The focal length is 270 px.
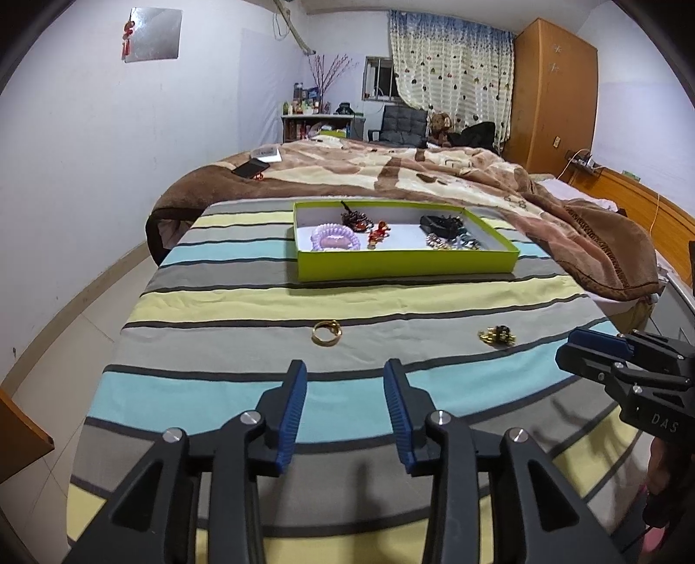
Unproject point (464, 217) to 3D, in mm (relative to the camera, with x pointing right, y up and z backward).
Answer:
(200, 134, -397)

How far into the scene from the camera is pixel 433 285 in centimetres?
26.5

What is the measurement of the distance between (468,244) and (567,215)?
0.842 metres

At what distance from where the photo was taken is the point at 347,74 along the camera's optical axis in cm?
207.1

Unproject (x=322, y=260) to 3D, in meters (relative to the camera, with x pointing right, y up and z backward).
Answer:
(-0.020, 0.035, -0.244)

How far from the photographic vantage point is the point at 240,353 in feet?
0.601

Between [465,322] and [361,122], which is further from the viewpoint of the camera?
[361,122]

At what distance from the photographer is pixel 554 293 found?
273mm

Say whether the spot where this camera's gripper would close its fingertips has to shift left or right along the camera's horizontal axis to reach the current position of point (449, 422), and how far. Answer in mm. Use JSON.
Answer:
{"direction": "right", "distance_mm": 33}

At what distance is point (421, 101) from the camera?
78.51 inches

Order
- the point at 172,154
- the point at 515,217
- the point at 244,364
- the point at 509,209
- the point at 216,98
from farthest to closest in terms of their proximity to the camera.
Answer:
the point at 216,98
the point at 172,154
the point at 509,209
the point at 515,217
the point at 244,364

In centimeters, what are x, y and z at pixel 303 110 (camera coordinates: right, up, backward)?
(-39.9, 187.0, -215.9)

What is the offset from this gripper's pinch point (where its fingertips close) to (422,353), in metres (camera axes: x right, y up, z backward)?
(0.060, -0.007, -0.063)

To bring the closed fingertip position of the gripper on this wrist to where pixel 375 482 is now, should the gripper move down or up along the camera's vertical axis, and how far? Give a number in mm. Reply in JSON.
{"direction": "down", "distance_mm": 64}

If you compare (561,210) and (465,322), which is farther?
(561,210)

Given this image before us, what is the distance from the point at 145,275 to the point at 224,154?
107.6cm

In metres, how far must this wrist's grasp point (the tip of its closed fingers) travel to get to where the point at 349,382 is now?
0.047

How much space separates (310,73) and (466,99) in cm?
163.2

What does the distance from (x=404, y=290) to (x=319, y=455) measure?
17.4 cm

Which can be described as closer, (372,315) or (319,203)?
(372,315)

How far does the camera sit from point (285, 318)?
0.216 metres

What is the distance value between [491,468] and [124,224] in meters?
1.610

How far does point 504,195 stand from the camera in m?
0.889

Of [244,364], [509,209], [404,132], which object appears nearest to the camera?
[244,364]

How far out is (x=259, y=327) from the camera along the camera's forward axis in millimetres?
206

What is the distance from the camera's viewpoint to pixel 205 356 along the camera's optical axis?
17.7 centimetres
